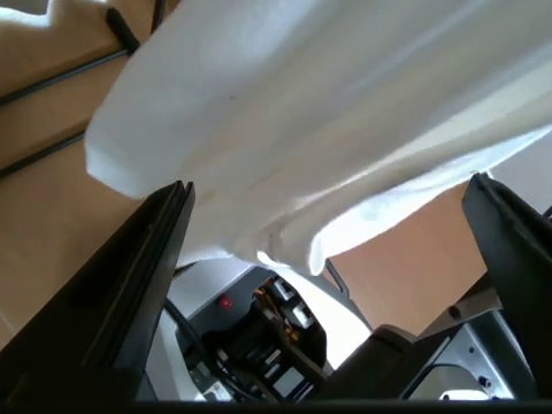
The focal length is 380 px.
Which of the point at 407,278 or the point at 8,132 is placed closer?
the point at 8,132

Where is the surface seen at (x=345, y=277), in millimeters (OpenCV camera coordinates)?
(256, 257, 1363)

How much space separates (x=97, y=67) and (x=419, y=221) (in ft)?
4.168

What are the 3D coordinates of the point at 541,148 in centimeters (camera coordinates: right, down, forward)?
(103.1, -22.7, 138.9)

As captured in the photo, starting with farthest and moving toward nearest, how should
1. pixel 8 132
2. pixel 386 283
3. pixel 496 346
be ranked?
pixel 386 283 → pixel 8 132 → pixel 496 346

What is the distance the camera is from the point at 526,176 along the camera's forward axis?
148.8 centimetres

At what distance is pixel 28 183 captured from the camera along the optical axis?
1039 mm

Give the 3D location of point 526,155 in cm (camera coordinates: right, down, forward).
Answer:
(100.4, -20.6, 143.9)

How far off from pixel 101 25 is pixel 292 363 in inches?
43.48

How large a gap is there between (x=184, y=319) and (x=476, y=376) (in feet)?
2.250

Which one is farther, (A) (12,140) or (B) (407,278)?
(B) (407,278)

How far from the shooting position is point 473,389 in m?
0.346

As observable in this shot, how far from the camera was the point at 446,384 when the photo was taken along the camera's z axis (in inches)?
13.42

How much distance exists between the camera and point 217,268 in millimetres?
944

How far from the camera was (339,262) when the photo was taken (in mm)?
1357

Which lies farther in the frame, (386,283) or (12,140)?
(386,283)

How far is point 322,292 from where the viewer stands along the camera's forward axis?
1.067 m

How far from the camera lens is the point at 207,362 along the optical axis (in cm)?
94.0

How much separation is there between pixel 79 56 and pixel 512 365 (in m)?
1.250

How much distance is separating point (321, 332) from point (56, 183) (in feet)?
2.758

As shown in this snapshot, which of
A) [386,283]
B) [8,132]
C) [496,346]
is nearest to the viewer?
[496,346]

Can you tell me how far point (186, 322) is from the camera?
902 millimetres

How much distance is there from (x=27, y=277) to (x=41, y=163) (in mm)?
305
